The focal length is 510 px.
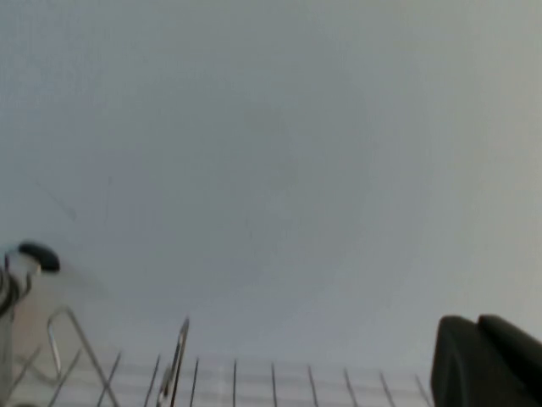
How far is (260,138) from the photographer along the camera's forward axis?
1.890 ft

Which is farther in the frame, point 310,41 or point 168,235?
point 168,235

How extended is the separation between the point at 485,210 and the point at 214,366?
382 mm

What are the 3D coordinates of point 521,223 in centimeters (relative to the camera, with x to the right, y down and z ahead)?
(30.1, 1.0, 62.0)

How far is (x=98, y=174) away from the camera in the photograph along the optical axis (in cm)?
58.5

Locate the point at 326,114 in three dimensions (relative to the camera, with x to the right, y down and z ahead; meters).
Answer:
(0.063, -0.111, 0.569)

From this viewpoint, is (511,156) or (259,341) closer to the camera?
(511,156)

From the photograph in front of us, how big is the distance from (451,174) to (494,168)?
4.8 centimetres

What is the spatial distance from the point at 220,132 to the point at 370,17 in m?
0.198

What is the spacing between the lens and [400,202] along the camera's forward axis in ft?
1.988

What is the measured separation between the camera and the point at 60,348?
63.9 cm

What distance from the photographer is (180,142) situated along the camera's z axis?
575mm

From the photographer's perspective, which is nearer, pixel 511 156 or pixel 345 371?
pixel 511 156

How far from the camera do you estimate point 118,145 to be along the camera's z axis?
57.5 centimetres

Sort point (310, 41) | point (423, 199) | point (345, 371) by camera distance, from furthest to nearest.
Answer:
1. point (345, 371)
2. point (423, 199)
3. point (310, 41)

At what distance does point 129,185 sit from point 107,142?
5.3cm

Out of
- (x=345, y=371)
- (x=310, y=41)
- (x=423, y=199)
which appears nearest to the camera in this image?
(x=310, y=41)

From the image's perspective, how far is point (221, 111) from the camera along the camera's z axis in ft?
1.854

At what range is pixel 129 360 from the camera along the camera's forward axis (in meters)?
0.639

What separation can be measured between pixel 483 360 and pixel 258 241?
52.7 centimetres

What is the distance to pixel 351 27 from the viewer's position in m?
0.537

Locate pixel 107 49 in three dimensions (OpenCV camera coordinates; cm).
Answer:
(-17.0, -17.3, 54.2)

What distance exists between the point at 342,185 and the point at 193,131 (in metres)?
0.181
